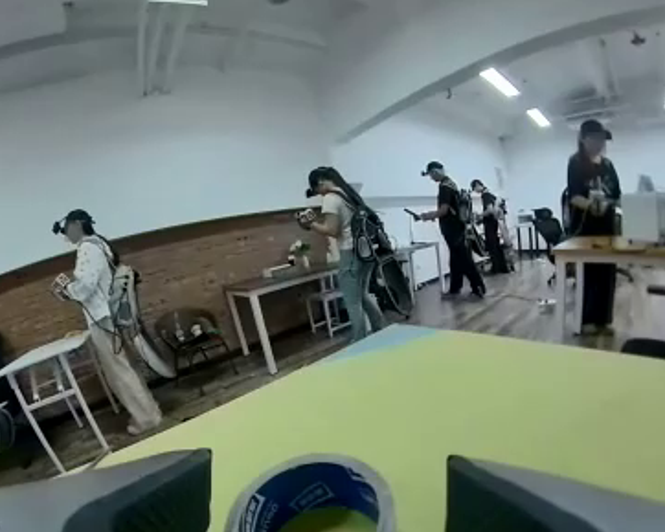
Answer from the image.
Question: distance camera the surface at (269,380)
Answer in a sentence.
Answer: It's about 199 centimeters away.

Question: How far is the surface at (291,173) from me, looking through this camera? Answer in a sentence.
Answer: The surface at (291,173) sits about 304 centimeters away.

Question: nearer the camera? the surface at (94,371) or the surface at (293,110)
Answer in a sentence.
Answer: It looks like the surface at (94,371) is nearer.

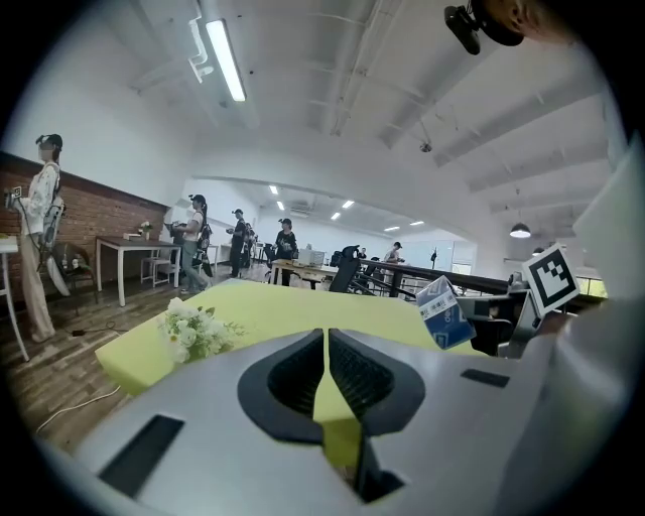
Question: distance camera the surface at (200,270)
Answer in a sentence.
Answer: It's about 300 centimeters away.

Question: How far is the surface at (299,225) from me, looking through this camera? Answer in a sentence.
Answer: The surface at (299,225) sits about 542 centimeters away.

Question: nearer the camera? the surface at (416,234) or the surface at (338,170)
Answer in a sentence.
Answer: It looks like the surface at (338,170) is nearer.

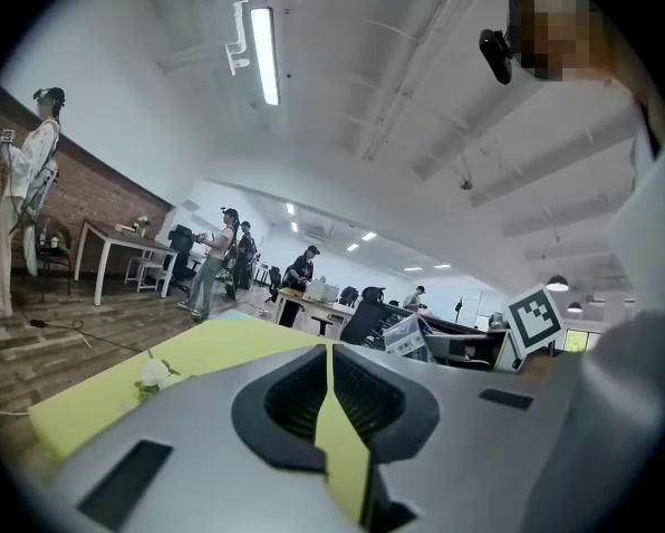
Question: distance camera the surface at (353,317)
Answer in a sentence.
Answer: It's about 172 centimeters away.

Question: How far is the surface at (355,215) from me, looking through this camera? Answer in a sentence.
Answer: The surface at (355,215) sits about 274 centimeters away.

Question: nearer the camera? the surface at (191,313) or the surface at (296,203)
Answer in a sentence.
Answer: It looks like the surface at (191,313) is nearer.

